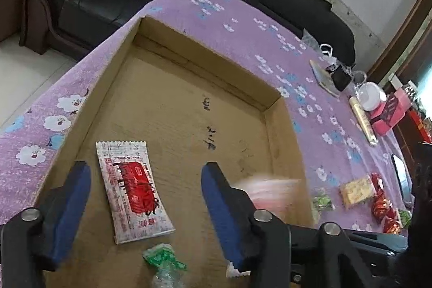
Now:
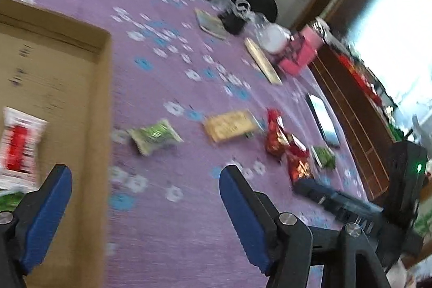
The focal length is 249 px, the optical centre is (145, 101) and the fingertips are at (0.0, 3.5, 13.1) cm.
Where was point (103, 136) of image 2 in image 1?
[304, 211]
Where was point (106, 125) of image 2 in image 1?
[307, 199]
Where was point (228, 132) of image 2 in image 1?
[356, 198]
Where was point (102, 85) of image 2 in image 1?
[287, 152]
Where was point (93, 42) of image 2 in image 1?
[262, 99]
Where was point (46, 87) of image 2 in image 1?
[237, 150]
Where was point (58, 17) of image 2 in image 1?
[238, 69]
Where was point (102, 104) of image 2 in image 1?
[294, 174]
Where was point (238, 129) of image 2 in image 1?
[362, 196]
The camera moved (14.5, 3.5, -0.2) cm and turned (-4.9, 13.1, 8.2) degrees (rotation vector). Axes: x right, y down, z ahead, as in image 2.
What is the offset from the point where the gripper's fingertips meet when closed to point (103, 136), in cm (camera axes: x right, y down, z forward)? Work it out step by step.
In image 1: (304, 211)
Lens distortion: too large to triangulate
Estimated depth ≈ 21.0 cm
Right of the camera = (x - centre x) × depth / focal length = (103 - 145) × 21.0 / 249 = -3.5 cm
Down from the camera = (y - centre y) × depth / focal length = (136 - 101) × 21.0 / 249 = 3.0 cm
Offset = (right, down, depth) - fingertips = (-3.5, 3.0, 21.0) - (0.0, 3.5, 13.1) = (-3.5, -0.5, 7.9) cm
Between the fingers? no
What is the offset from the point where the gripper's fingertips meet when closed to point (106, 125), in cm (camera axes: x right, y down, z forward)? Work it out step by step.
In image 1: (307, 199)
Lens distortion: too large to triangulate
Estimated depth ≈ 21.4 cm
Right of the camera = (x - centre x) × depth / focal length = (106 - 145) × 21.4 / 249 = -3.4 cm
Down from the camera = (y - centre y) × depth / focal length = (125 - 101) × 21.4 / 249 = 2.1 cm
Offset = (right, down, depth) - fingertips = (-3.4, 2.1, 21.4) - (0.0, 3.5, 13.1) = (-3.4, -1.4, 8.3) cm
Between the fingers? no
